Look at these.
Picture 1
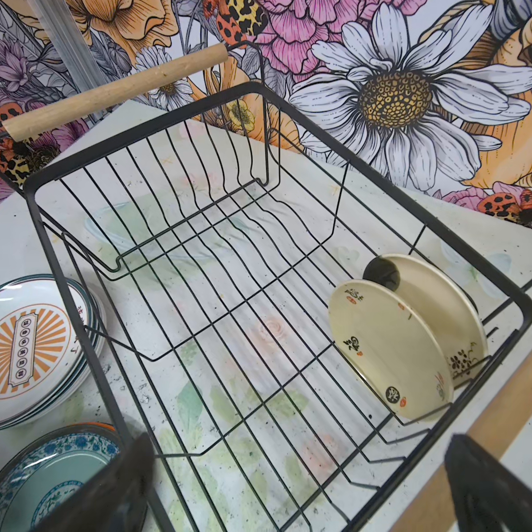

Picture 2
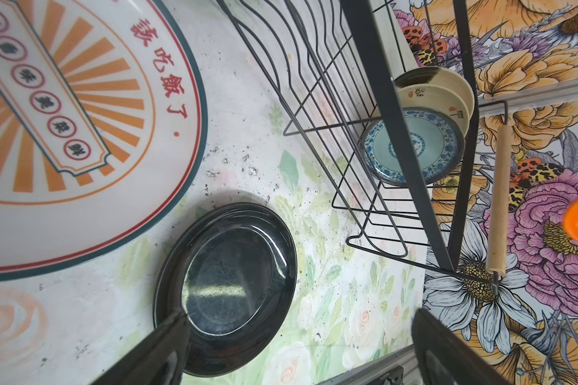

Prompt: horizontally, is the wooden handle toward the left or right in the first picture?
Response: Left

